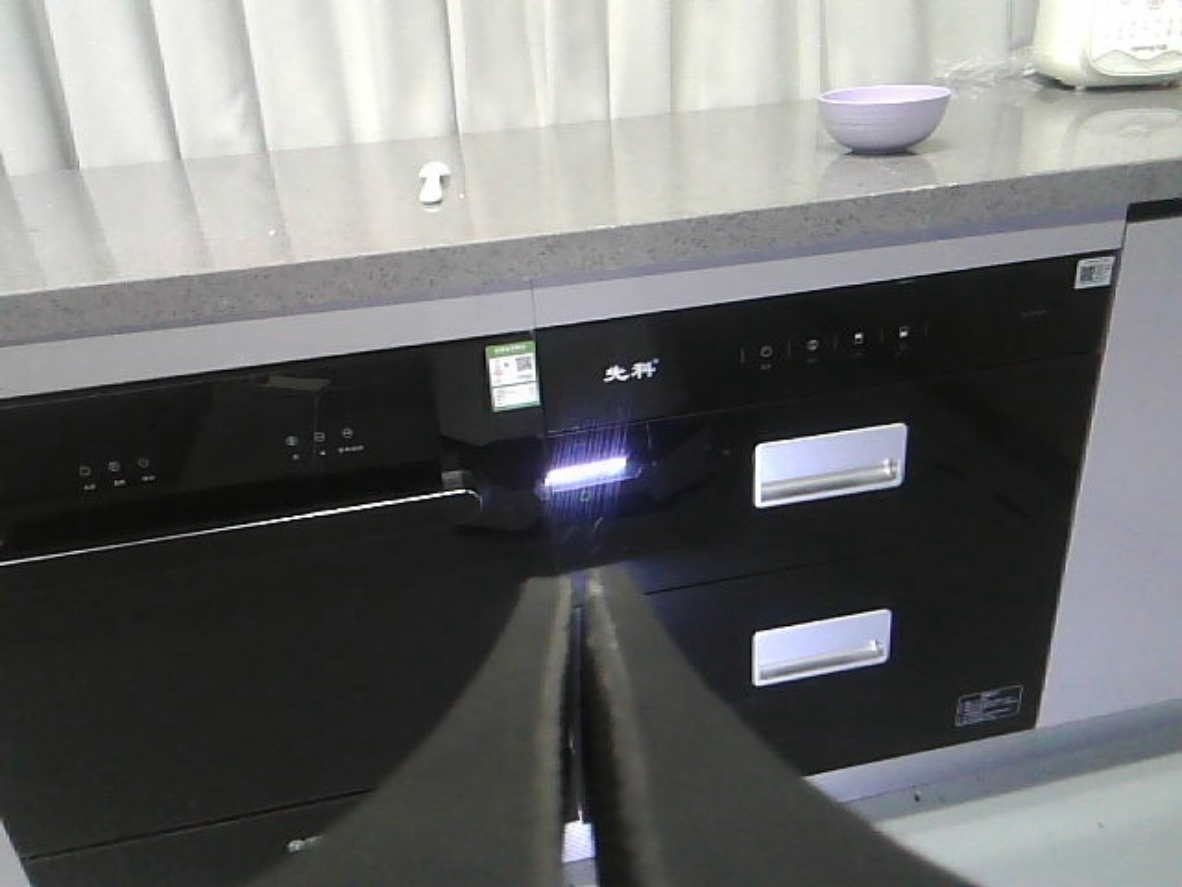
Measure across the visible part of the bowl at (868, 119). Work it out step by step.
Physical size ≈ 11.4 cm
Endpoints: (822, 119), (940, 119)
Apparent size = 940 − 822 = 118 px
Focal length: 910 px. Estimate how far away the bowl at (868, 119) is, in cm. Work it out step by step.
Distance from the camera = focal length × physical size ÷ apparent size = 910 × 11.4 ÷ 118 = 87.9 cm
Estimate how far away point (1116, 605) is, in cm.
109.3
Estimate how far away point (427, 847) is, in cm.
6.3
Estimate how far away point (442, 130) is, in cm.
132.9
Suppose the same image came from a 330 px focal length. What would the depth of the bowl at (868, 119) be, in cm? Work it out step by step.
Distance from the camera = focal length × physical size ÷ apparent size = 330 × 11.4 ÷ 118 = 31.9 cm
